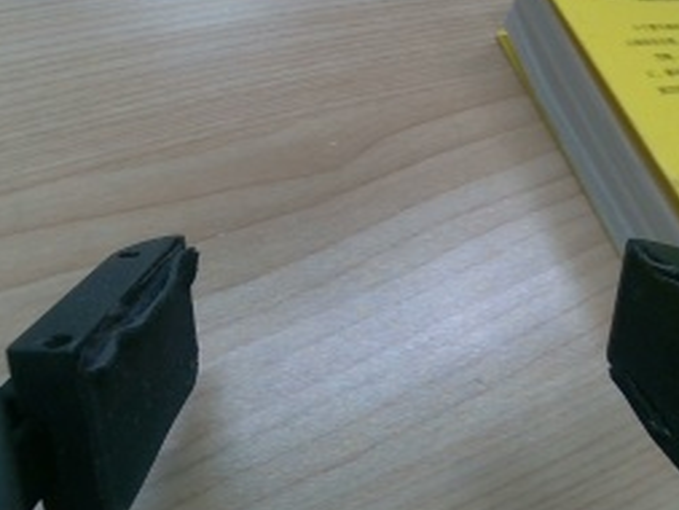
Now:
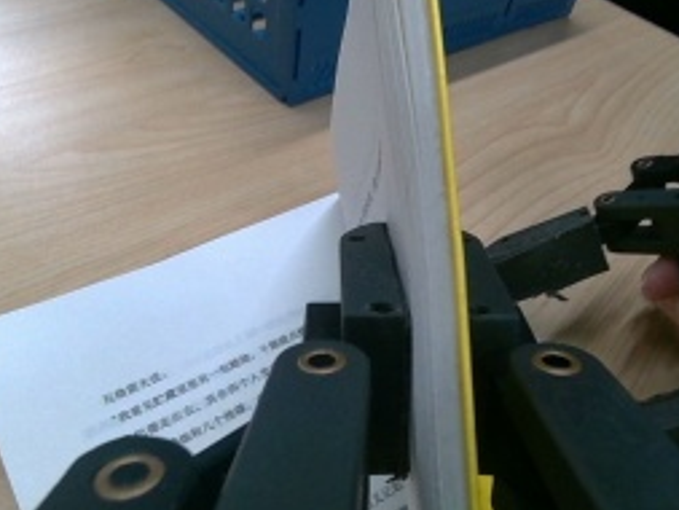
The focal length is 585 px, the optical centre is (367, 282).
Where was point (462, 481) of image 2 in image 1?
moved
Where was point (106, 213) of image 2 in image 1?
out of view
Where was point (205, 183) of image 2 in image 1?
out of view
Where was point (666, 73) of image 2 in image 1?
out of view
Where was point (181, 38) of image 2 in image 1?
out of view
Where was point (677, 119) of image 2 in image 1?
out of view
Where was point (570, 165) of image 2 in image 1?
out of view
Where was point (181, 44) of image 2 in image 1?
out of view
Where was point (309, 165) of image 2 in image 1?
out of view
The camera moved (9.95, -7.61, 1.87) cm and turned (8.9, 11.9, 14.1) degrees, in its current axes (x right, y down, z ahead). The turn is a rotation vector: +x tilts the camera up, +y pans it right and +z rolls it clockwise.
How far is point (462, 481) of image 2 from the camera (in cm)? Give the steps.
In image 1: it moved, so can't triangulate
Depth by eye ≈ 7.7 cm
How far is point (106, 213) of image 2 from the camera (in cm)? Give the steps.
In image 1: out of view, so can't triangulate
Depth by eye ≈ 22.4 cm
